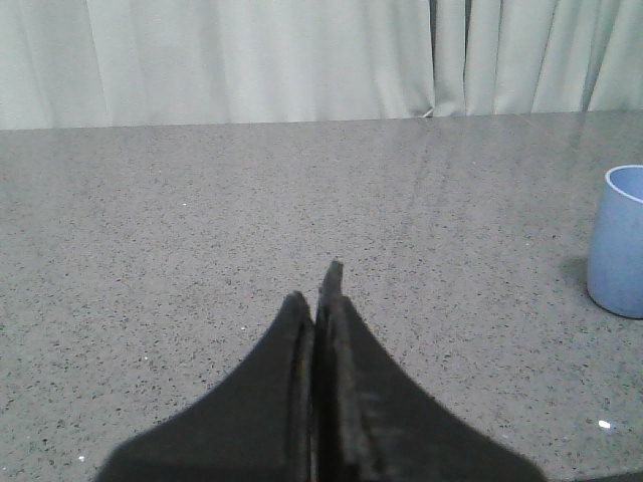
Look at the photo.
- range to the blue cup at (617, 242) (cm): 37.3
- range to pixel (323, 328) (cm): 11.4
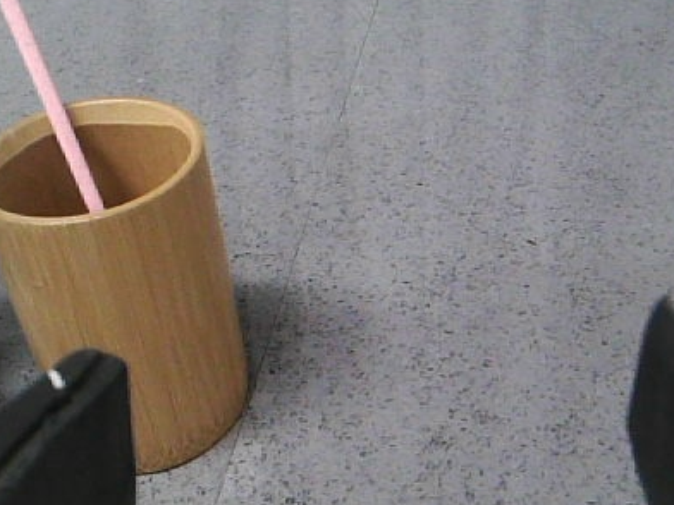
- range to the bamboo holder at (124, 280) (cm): 29.3
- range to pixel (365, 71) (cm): 59.9
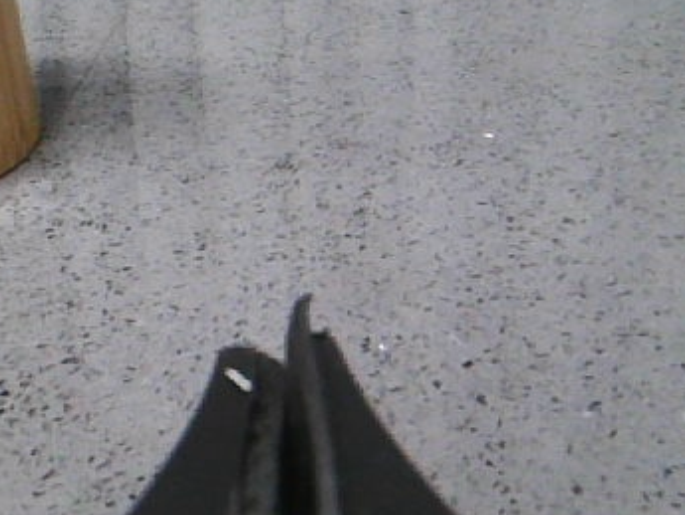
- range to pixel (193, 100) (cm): 34.4
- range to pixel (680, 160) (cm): 30.1
